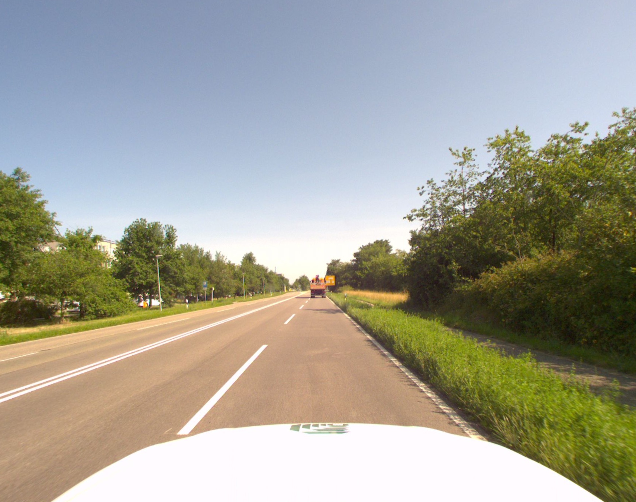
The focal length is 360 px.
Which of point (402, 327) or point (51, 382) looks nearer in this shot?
point (51, 382)

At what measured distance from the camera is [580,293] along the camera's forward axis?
8.36 m

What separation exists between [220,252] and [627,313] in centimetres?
7030

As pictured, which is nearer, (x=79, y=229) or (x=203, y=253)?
(x=79, y=229)

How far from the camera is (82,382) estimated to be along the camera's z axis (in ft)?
18.9

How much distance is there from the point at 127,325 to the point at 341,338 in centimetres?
1436

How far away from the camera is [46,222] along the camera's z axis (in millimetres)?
19116

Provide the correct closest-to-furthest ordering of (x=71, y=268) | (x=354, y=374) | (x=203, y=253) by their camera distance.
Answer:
(x=354, y=374) → (x=71, y=268) → (x=203, y=253)

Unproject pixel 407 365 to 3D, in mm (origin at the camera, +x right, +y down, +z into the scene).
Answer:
(1739, 2210, 6816)

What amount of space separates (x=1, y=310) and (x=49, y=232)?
12533 mm

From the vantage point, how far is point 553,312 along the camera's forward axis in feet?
31.9

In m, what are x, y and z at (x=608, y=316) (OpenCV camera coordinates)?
(6.51, 1.48, 8.04)

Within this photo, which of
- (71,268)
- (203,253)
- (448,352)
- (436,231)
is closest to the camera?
(448,352)

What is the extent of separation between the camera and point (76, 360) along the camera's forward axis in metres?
8.04

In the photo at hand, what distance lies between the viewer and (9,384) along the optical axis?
232 inches

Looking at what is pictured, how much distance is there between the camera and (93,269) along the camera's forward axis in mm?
29809

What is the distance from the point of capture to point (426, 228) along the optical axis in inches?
862

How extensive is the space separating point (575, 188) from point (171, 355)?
17181 mm

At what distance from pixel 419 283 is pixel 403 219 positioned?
5036mm

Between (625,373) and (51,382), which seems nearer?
(51,382)

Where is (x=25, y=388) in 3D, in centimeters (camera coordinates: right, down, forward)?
(-473, 220, 559)

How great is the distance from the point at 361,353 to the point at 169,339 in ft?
20.7

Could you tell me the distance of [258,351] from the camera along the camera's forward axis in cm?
864
